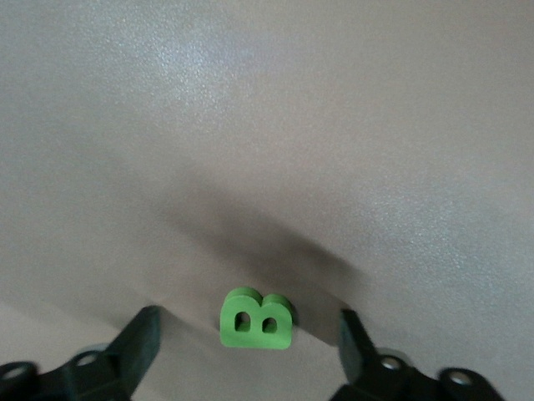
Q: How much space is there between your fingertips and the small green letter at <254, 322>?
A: 2.8cm
